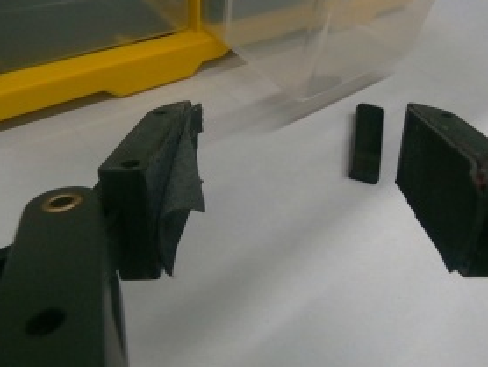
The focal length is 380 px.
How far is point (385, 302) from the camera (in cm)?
15.8
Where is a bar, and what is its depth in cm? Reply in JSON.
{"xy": [366, 143], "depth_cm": 21.9}
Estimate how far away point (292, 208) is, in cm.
18.7
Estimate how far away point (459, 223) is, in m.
0.085
